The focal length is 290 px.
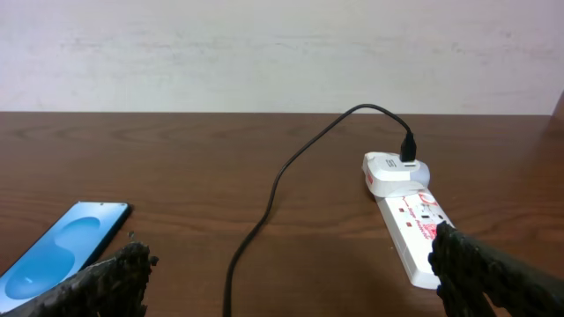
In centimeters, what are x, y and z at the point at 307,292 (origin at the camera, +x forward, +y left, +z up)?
(26.1, -2.6, -12.4)

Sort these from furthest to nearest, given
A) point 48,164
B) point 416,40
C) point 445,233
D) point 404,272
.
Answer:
point 416,40 → point 48,164 → point 404,272 → point 445,233

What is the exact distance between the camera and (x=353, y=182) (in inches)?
15.90

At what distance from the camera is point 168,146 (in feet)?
1.624

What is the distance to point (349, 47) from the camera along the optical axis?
0.544 meters

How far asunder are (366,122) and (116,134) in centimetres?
48.2

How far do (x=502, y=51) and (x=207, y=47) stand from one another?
1.858ft

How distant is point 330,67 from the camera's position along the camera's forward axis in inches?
22.19

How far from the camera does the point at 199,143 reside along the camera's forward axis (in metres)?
0.501

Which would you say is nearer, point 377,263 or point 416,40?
point 377,263

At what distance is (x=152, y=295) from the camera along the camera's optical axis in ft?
0.851

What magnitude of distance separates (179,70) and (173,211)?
336 mm

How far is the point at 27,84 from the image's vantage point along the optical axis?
1.970ft

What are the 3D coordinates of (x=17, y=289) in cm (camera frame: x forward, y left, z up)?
(25.7, 23.7, -11.9)

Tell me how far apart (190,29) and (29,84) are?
381mm

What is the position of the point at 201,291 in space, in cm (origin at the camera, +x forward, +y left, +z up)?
(26.2, 7.2, -12.4)

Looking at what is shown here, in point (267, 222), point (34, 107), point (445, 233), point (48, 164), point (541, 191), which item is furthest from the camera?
point (34, 107)

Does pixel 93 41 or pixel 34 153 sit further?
pixel 93 41

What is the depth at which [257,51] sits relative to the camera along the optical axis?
552 millimetres

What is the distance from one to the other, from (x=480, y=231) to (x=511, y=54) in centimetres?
41.7

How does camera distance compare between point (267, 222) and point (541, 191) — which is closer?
point (267, 222)

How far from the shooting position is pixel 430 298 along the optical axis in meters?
0.255

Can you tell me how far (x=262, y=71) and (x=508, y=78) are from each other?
1.624 feet
